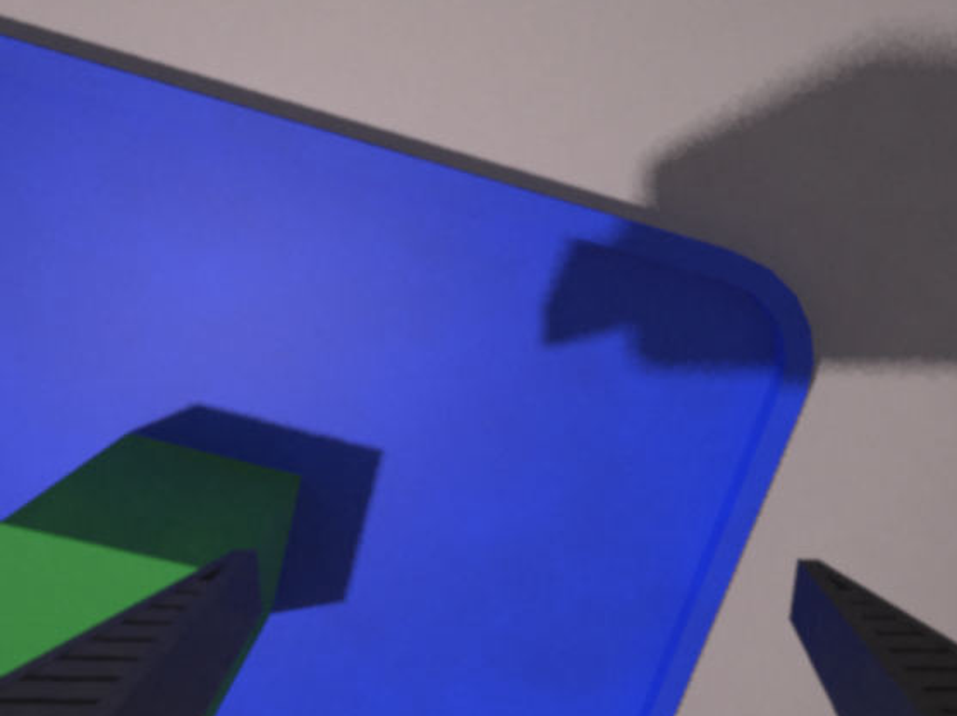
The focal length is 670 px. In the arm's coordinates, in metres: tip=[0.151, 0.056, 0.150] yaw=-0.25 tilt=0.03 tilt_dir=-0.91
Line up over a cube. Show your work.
Cube: pixel (134, 541)
Spot straight below the gripper: (524, 392)
Offset right in the picture ~ -0.082 m
Offset up in the picture ~ -0.019 m
Picture right, in the arm's axes = (cos(yaw), sin(yaw)) = (cos(-0.25), sin(-0.25)) = (0.969, -0.247)
Picture up, in the arm's axes = (-sin(yaw), cos(yaw)) = (0.247, 0.969)
Move = offset right * picture right + offset up * picture up = -0.082 * (0.969, -0.247) + (-0.019) * (0.247, 0.969) = (-0.084, 0.002) m
Target = tip + move = (0.151, 0.056) + (-0.084, 0.002) = (0.067, 0.058) m
Length of the move = sqrt((-0.084)**2 + 0.002**2) = 0.084 m
Lined up before the move (within 0.02 m)? 0.084 >= 0.02, so no
